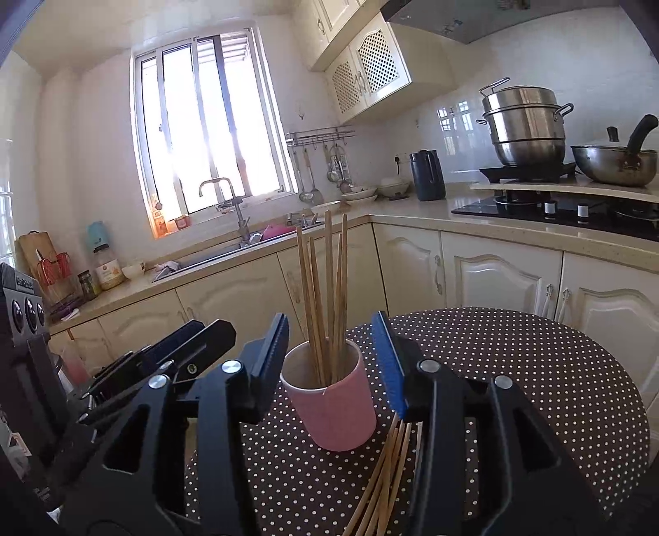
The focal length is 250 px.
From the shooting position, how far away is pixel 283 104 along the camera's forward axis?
1.400 metres

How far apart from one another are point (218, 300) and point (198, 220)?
71.3cm

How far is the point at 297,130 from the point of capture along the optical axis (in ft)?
4.791

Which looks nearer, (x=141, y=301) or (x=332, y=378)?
(x=332, y=378)

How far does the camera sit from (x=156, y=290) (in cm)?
80.3

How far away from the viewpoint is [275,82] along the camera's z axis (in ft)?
4.431

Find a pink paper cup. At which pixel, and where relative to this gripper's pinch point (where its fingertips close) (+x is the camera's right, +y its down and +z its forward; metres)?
[336,412], offset (0.004, 0.103, 0.063)

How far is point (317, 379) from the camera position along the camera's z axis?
24.6cm

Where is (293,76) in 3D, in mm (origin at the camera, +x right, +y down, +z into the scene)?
(-249, -1184, 1376)

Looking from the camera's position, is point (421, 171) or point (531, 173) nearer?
point (531, 173)

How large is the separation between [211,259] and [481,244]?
0.951 m

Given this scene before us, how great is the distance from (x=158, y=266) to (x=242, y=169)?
781 millimetres

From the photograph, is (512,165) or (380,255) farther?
(380,255)

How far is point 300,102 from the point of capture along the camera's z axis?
1.431 meters

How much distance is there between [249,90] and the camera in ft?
4.568

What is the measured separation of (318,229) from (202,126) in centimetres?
108.9

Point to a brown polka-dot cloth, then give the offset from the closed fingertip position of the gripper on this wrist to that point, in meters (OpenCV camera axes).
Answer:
[515,371], offset (0.237, 0.114, 0.107)

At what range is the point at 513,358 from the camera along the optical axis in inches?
10.15

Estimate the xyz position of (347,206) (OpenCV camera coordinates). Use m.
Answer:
(0.103, -0.293, 1.529)
